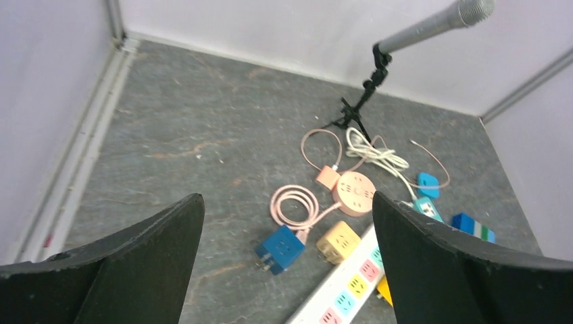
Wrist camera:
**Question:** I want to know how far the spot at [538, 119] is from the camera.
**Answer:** ~88.2 cm

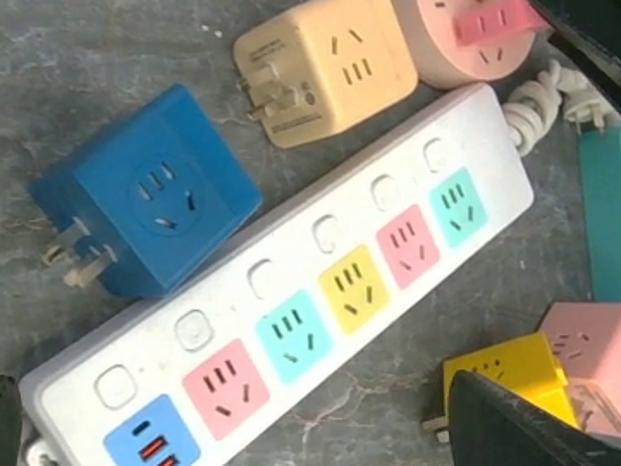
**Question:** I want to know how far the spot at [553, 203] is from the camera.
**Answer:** ~50.8 cm

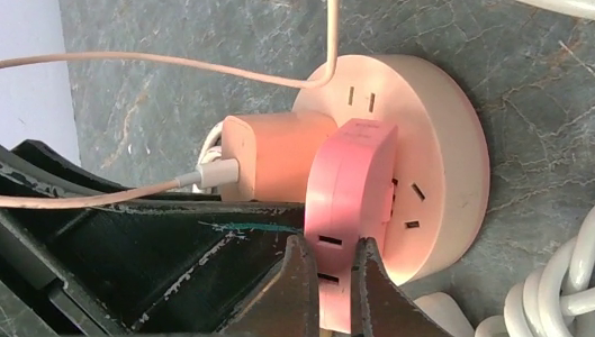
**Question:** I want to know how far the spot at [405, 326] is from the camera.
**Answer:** ~8.0 cm

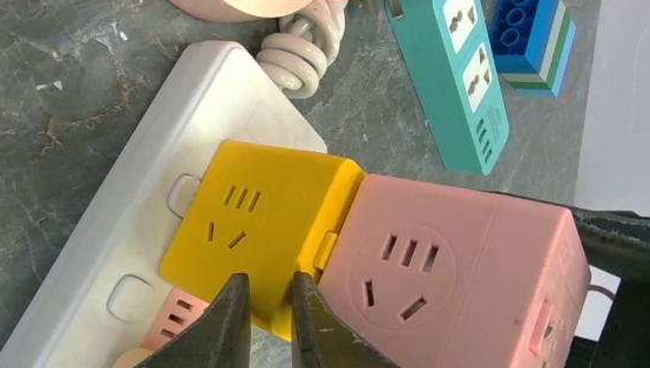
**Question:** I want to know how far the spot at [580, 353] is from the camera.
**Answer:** ~20.1 cm

